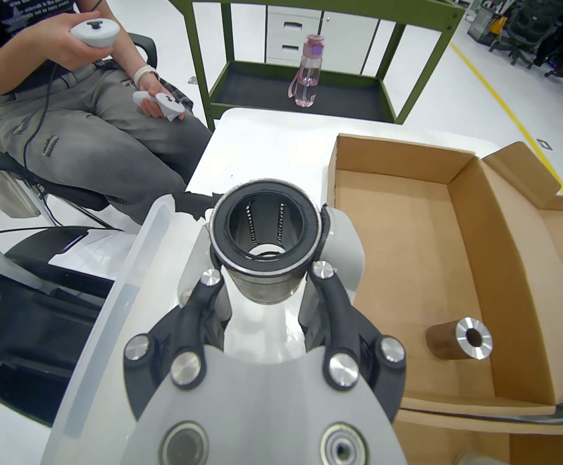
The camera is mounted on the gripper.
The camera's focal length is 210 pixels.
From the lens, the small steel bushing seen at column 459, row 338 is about 18.6 cm away.
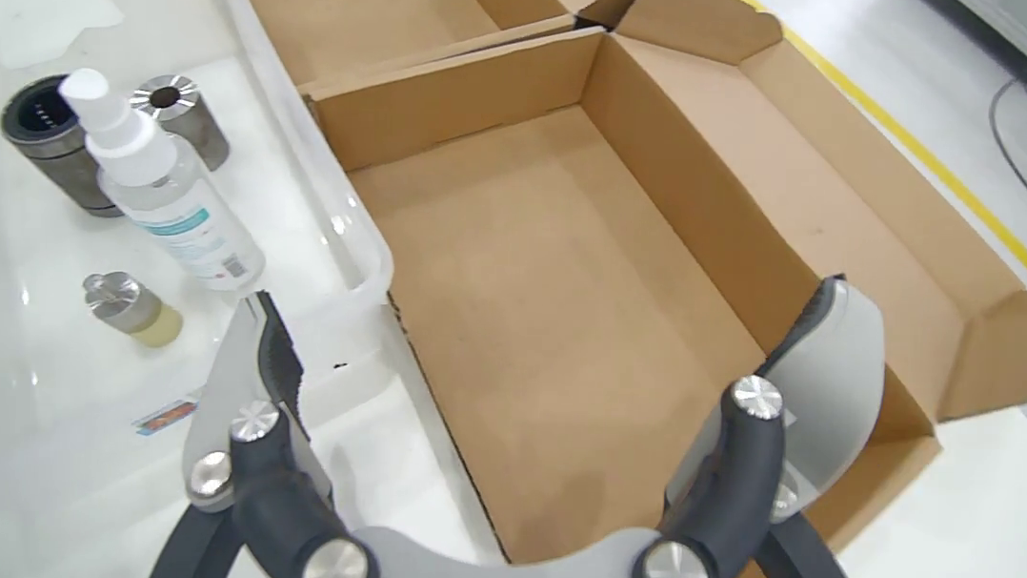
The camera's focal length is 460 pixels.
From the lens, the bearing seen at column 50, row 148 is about 22.1 cm away.
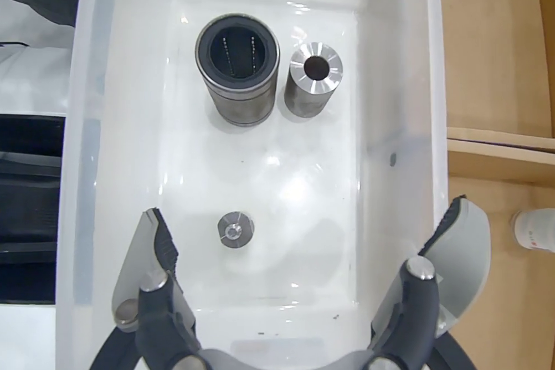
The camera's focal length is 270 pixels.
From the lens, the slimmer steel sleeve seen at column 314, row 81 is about 18.3 cm away.
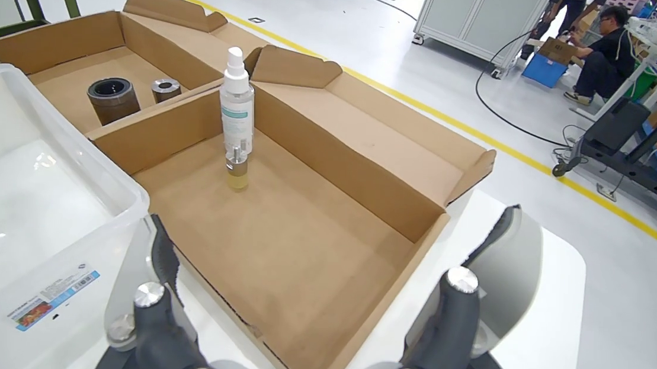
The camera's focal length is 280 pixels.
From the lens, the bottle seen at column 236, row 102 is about 32.6 cm away.
